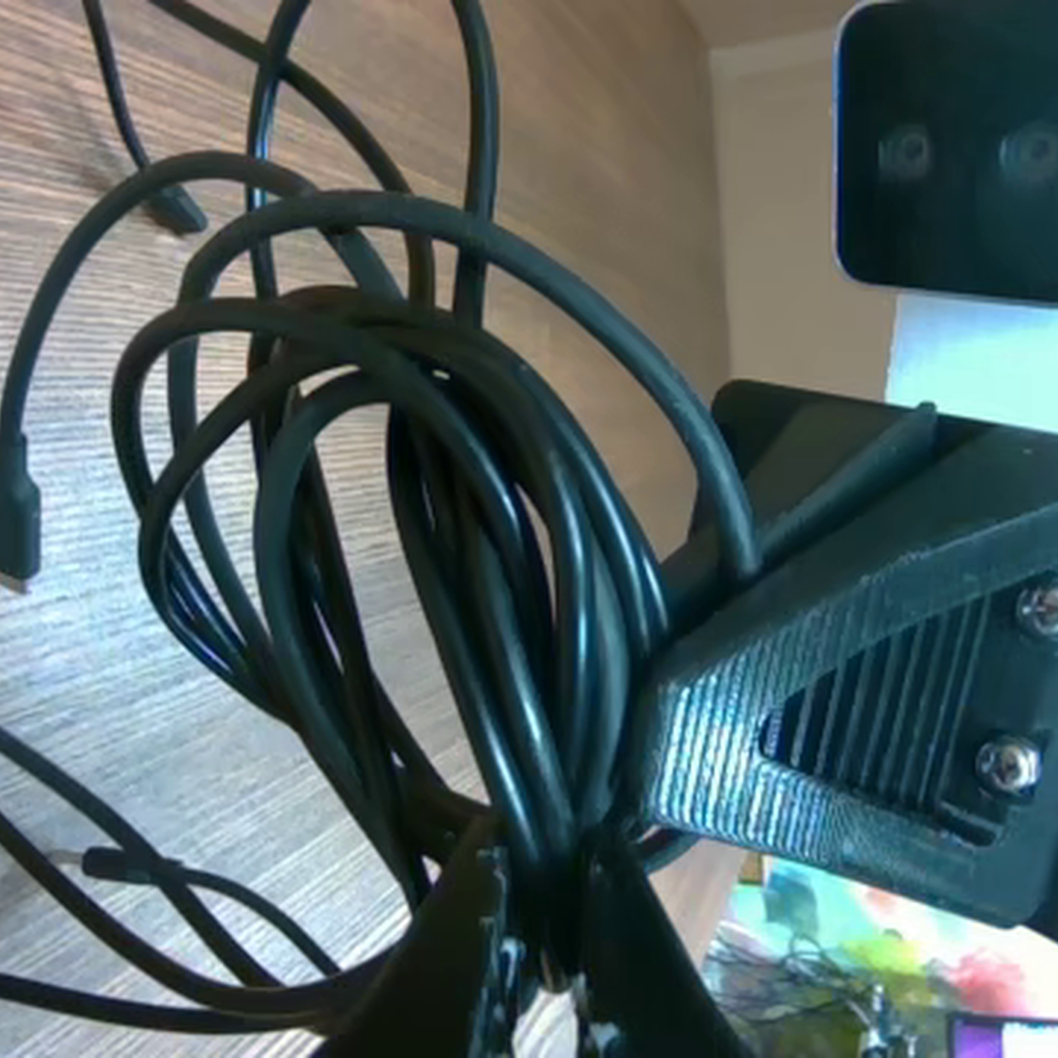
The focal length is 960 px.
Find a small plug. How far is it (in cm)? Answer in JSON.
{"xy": [4, 486], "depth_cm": 20.2}
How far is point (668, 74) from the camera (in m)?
0.745
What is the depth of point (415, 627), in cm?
37.0
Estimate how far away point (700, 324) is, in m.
0.808
